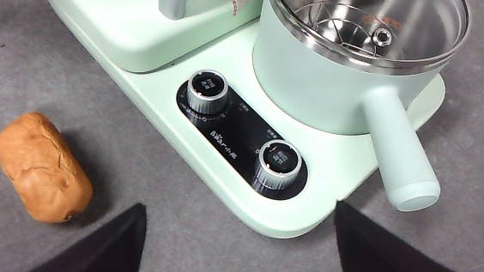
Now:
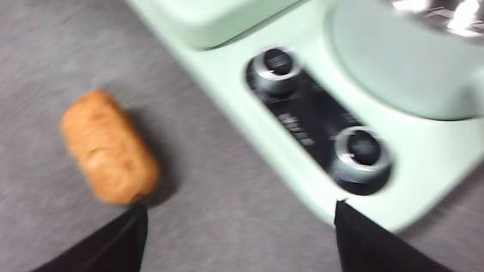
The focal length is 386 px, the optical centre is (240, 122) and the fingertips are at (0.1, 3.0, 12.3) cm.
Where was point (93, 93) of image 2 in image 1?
[28, 114]
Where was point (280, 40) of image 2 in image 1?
[211, 66]
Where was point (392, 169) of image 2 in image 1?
[305, 176]
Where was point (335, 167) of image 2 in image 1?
[258, 177]
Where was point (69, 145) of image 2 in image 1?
[3, 165]
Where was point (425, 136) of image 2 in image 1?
[331, 148]
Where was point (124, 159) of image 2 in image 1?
[58, 177]
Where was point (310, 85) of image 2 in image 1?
[236, 105]
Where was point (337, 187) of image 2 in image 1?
[259, 195]
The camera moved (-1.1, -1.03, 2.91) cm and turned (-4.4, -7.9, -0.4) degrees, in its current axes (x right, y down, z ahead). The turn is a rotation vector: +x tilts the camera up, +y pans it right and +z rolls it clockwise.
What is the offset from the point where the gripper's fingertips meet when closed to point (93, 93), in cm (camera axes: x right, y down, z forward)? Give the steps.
Match in image 1: (28, 114)
Lens distortion: small
Corrected for the turn = (28, 114) rotated by (4.4, 7.9, 0.4) degrees = (92, 84)
Parallax in y = 84 − 93 = -9 px, too small to triangulate
Estimated depth ≈ 30.4 cm
Right of the camera = (x − centre x) × depth / focal length = (93 − 240) × 30.4 / 386 = -11.6 cm
Down from the camera = (y − centre y) × depth / focal length = (93 − 122) × 30.4 / 386 = -2.3 cm
Offset = (right, down, depth) − fingertips = (-11.6, -2.3, 30.4) − (0.1, 3.0, 12.3) = (-11.7, -5.3, 18.1) cm
Between the fingers? no
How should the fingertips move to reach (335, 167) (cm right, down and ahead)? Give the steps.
Match in image 1: (258, 177)
Lens distortion: small
Corrected for the turn = (258, 177) rotated by (4.4, 7.9, 0.4) degrees = (311, 148)
Parallax in x = 311 − 335 = -24 px
Pixels from centre = 311 − 240 = 71 px
Depth = (focal length × move right − pixels from centre × move ahead) / parallax = (386 × (-1.1) − 71 × 2.91) / (-24) = (-424.6 − 206.61) / (-24) = -631.21 / (-24) = 26.3 cm
Right of the camera = (x − centre x) × depth / focal length = (335 − 240) × 26.3 / 386 = 6.5 cm
Down from the camera = (y − centre y) × depth / focal length = (167 − 122) × 26.3 / 386 = 3.1 cm
Offset = (right, down, depth) − fingertips = (6.5, 3.1, 26.3) − (0.1, 3.0, 12.3) = (6.4, 0.1, 14.0) cm
Between the fingers? no
